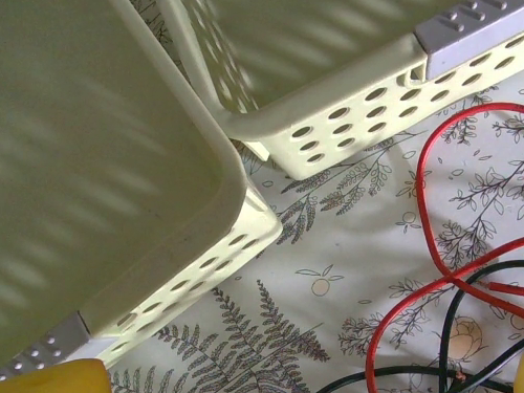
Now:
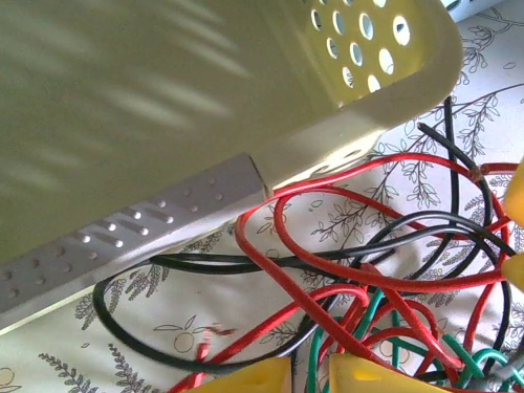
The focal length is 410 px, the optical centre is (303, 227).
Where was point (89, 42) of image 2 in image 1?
[262, 21]
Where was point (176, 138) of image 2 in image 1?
hidden
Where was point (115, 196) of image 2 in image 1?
hidden
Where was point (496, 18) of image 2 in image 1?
out of view
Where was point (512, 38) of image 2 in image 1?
out of view
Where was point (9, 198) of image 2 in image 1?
[191, 151]
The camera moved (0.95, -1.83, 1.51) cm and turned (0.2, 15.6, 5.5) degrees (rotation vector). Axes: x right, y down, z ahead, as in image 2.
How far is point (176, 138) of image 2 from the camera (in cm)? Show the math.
Same point in image 1: hidden, so can't triangulate
Depth by eye: about 18.4 cm
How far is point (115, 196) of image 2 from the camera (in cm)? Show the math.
Same point in image 1: hidden, so can't triangulate
Depth by eye: about 17.7 cm
